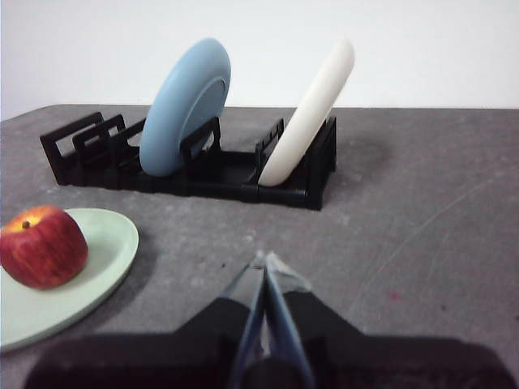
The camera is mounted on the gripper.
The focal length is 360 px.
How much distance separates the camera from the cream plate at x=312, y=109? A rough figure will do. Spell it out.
fourteen inches

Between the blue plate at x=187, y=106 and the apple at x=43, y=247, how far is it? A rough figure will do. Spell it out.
eight inches

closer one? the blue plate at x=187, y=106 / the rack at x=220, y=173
the blue plate

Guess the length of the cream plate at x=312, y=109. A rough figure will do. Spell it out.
seven inches

